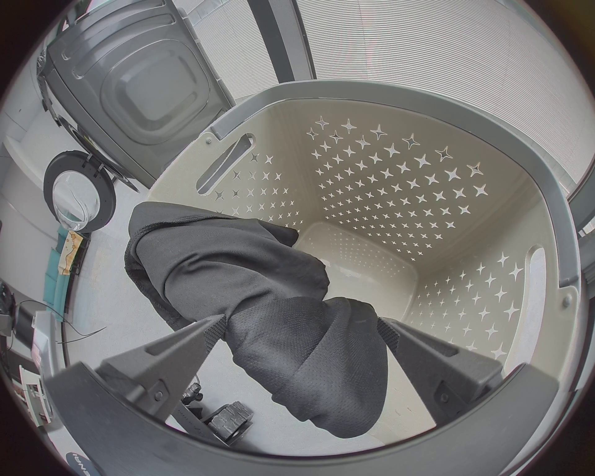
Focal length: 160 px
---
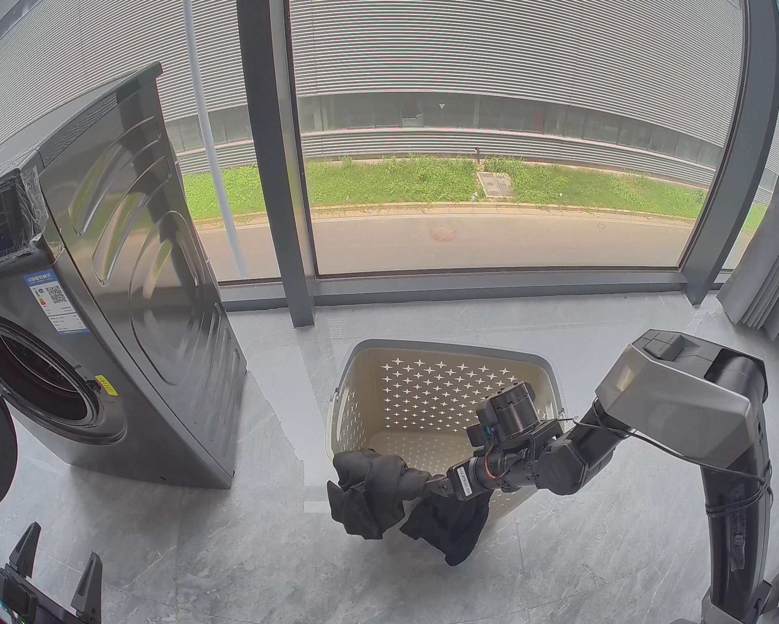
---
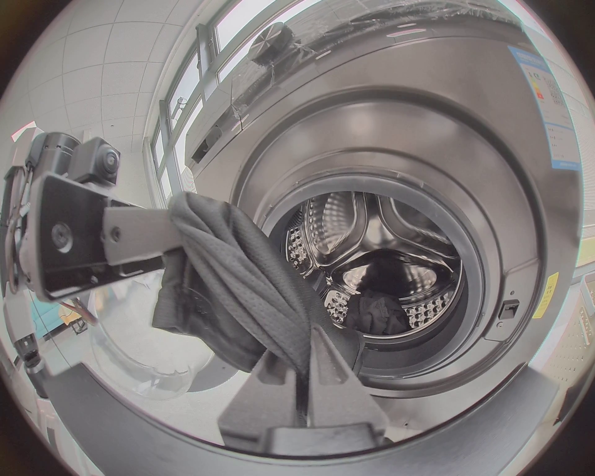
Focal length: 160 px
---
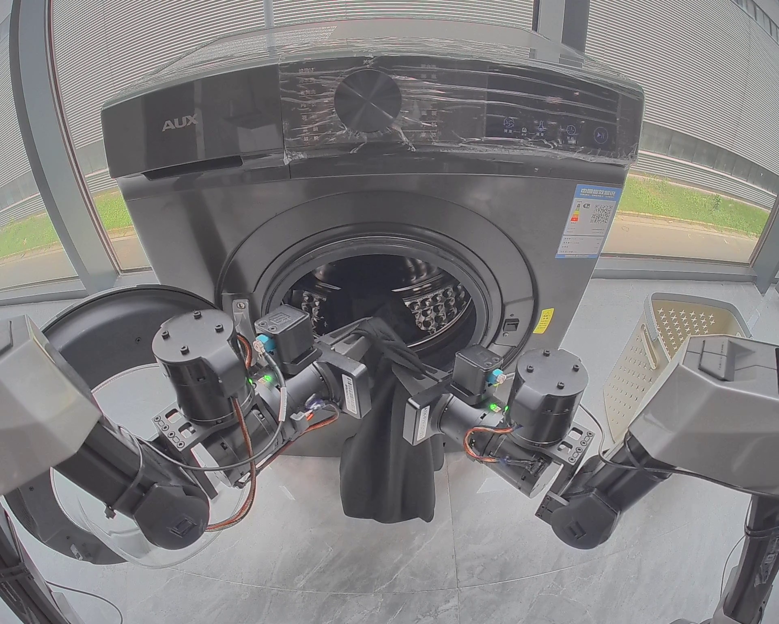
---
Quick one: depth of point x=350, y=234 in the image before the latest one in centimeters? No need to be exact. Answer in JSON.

{"estimate_cm": 47}

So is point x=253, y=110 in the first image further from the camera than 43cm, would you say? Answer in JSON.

{"estimate": false}

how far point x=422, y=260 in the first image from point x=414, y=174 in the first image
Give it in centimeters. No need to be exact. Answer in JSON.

{"estimate_cm": 21}

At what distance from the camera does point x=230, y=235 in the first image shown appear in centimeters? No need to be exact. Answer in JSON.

{"estimate_cm": 15}

